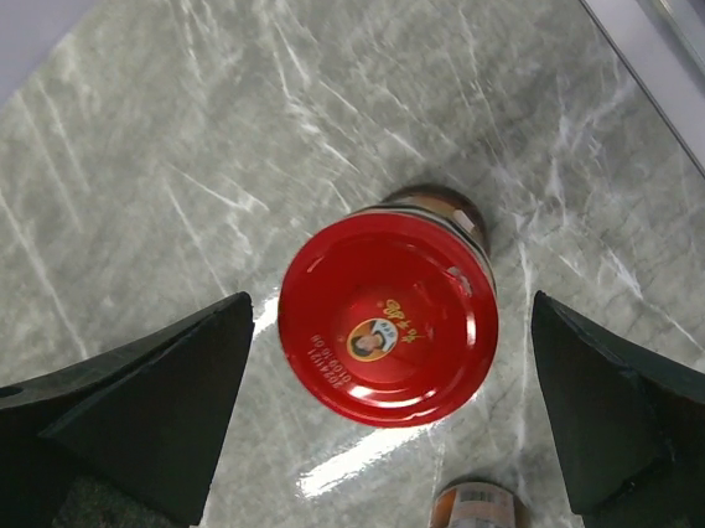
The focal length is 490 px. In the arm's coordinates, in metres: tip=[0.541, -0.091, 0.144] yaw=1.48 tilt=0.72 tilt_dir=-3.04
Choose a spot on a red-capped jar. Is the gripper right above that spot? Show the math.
Red-capped jar: at (389, 312)
Going straight down, the gripper lands at: (388, 305)
Gap right in the picture ≈ 0.003 m
Gap up in the picture ≈ 0.001 m
Picture right, in the arm's axes = (cos(yaw), sin(yaw)) = (cos(1.48), sin(1.48)) = (0.091, 0.996)
Picture up, in the arm's axes = (-sin(yaw), cos(yaw)) = (-0.996, 0.091)
Move = gap right * picture right + gap up * picture up = 0.003 * (0.091, 0.996) + 0.001 * (-0.996, 0.091) = (-0.001, 0.003) m
Goal = tip + move = (0.541, -0.091) + (-0.001, 0.003) = (0.540, -0.088) m
Length of the move = sqrt((-0.001)^2 + 0.003^2) = 0.003 m
Lined up (within 0.02 m)? 0.003 < 0.02, so yes
